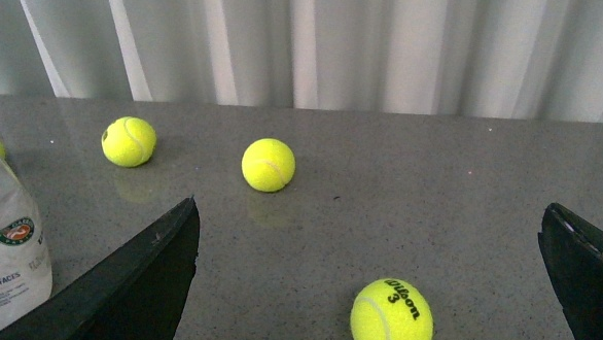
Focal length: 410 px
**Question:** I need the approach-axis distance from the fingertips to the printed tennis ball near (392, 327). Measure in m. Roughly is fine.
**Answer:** Still 0.11 metres.

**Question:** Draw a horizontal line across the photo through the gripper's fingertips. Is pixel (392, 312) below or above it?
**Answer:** In the photo, pixel (392, 312) is below the gripper's fingertips.

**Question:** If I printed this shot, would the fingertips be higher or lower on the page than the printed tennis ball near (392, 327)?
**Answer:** In the shot, the fingertips appear higher than the printed tennis ball near (392, 327).

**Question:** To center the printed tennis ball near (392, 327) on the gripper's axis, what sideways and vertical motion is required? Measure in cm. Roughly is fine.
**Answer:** To line the gripper up with the printed tennis ball near (392, 327) in its own frame, it should move 4 centimetres right and 21 centimetres down.

